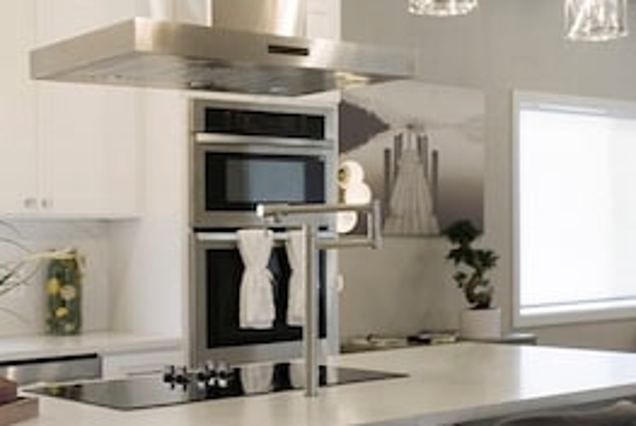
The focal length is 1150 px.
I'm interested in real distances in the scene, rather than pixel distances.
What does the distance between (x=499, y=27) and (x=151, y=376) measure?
429cm

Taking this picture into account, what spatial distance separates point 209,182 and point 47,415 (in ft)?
7.56

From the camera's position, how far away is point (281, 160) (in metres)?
5.04

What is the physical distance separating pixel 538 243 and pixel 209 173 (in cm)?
300

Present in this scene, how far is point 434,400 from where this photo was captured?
277cm

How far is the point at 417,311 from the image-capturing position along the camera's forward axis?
6.40 metres

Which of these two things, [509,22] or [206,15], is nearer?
[206,15]

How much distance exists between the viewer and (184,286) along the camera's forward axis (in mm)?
4748

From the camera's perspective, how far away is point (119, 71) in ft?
10.7

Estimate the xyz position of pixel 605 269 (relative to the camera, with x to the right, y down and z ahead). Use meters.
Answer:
(1.87, 0.38, 7.58)

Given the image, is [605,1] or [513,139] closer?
[605,1]

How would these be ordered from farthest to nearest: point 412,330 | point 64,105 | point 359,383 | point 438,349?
point 412,330 > point 64,105 > point 438,349 > point 359,383

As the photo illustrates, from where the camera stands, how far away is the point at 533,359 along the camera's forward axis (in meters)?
3.69

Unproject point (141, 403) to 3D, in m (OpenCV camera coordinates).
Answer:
(-0.42, 0.45, 2.70)

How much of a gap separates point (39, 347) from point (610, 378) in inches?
88.8

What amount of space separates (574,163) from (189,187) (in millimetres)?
3433

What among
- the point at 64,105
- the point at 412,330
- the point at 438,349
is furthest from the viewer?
the point at 412,330

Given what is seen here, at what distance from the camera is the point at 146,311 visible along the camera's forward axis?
4.96 m

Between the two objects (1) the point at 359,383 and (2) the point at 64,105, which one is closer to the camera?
(1) the point at 359,383

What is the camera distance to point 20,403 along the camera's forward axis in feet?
8.17

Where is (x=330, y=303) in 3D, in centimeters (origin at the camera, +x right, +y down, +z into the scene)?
(5, 41, 516)

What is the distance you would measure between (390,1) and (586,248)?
2220 millimetres

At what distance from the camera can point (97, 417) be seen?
98.4 inches
